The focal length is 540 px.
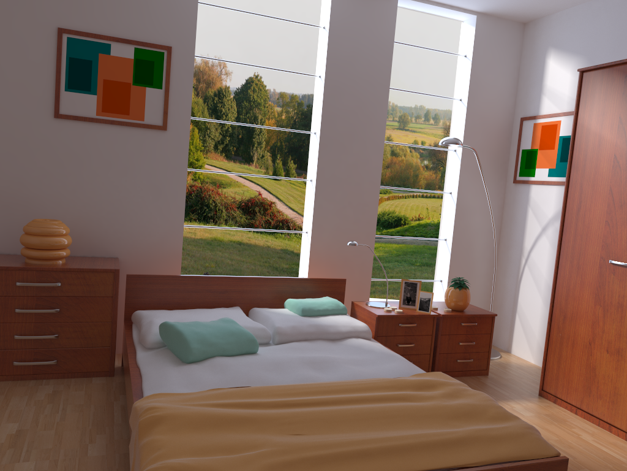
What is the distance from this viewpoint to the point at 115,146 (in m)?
3.34

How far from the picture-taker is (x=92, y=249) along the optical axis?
11.0ft

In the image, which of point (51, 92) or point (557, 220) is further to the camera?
point (557, 220)

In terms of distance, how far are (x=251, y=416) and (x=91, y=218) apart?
76.9 inches

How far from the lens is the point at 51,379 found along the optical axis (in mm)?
2975

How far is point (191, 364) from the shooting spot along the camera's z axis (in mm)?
2464

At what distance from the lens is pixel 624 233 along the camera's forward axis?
2880 mm

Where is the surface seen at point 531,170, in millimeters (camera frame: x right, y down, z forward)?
(1666, -494, 4155)

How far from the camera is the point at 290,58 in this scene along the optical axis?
5.76 metres

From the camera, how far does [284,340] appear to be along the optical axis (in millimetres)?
2960

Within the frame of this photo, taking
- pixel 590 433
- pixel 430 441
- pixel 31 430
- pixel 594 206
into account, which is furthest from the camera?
pixel 594 206

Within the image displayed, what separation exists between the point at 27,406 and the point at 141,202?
134 cm

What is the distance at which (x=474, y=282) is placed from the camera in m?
4.42

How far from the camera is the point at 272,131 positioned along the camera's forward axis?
5.80 metres

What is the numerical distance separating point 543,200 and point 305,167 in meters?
2.65

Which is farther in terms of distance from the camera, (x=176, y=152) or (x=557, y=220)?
(x=557, y=220)

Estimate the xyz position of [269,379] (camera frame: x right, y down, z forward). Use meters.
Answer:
(-0.20, 0.64, 2.39)

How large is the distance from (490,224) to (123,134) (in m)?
2.87

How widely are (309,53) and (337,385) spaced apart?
172 inches

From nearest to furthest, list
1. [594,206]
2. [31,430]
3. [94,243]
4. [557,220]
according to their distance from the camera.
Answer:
1. [31,430]
2. [594,206]
3. [94,243]
4. [557,220]

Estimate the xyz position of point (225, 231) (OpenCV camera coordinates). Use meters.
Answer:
(-0.94, -0.04, 5.76)

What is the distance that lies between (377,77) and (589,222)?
174 centimetres

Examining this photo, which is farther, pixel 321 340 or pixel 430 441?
pixel 321 340
